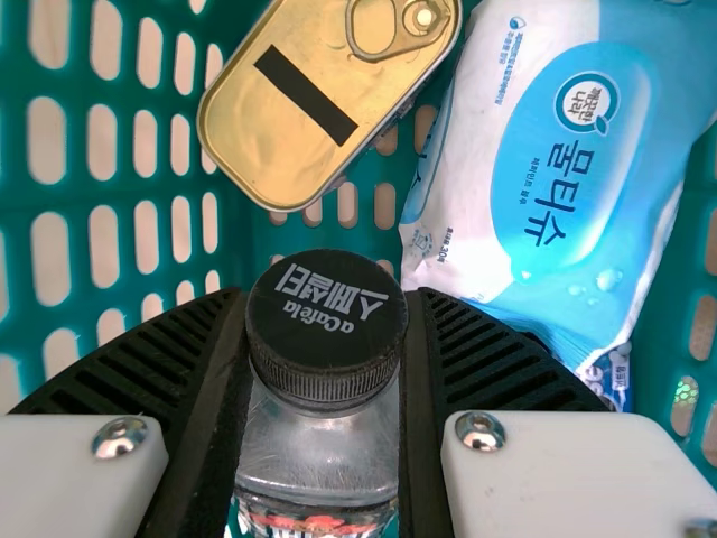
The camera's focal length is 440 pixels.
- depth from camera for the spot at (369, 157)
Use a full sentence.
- From the viewpoint of this photo, the spot at (369, 157) is 0.205 metres away.
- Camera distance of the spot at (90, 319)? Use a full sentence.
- From the viewpoint of this photo, the spot at (90, 319) is 0.135 metres away.
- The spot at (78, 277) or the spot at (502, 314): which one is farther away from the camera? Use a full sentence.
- Between the spot at (78, 277) and the spot at (502, 314), the object deeper in the scene is the spot at (502, 314).
